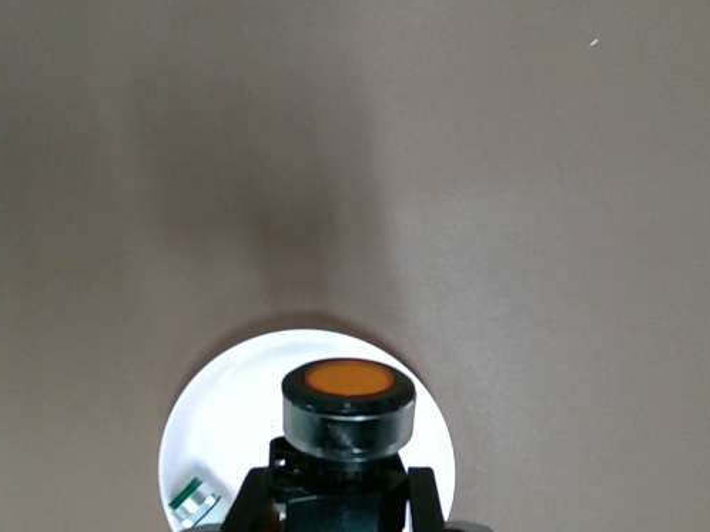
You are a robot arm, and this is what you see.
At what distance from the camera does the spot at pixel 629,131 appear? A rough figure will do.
34 centimetres

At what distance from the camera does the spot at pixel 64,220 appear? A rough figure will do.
35 centimetres

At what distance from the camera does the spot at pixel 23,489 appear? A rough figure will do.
36 centimetres

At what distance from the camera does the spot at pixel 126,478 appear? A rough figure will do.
36 centimetres

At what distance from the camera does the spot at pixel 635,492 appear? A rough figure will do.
35 centimetres

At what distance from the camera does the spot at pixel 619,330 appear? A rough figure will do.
34 centimetres

